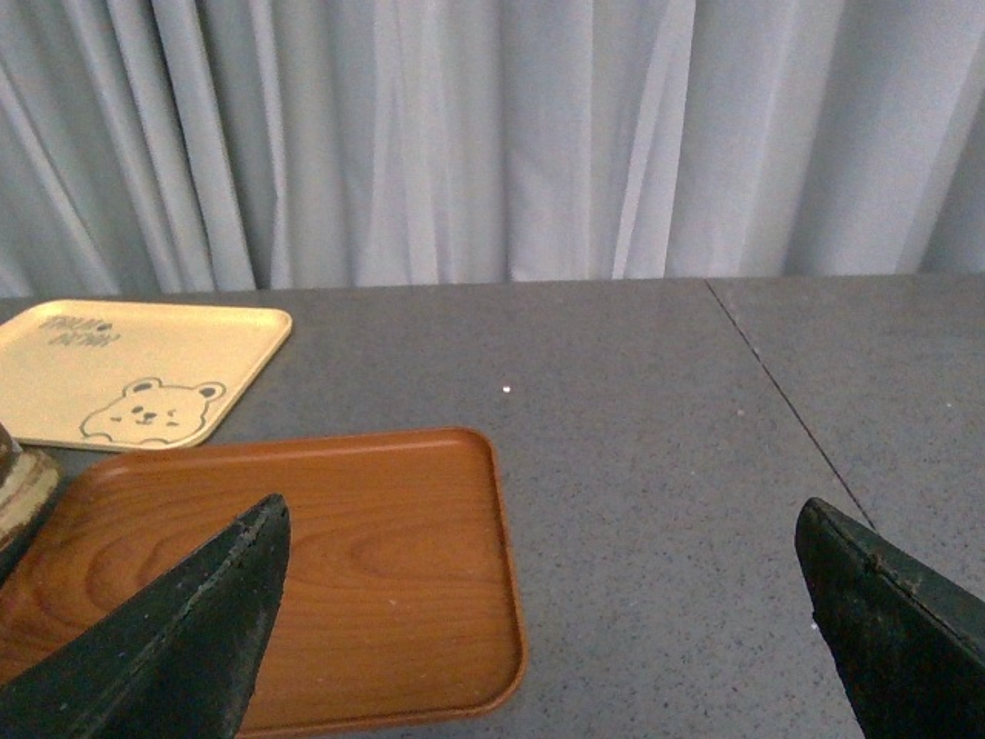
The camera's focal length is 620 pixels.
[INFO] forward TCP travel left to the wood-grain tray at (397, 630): 14.9 centimeters
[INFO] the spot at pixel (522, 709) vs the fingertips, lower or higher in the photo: lower
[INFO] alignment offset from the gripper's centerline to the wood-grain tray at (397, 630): 6.2 centimeters left, 22.5 centimeters down
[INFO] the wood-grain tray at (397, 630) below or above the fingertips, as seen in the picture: below
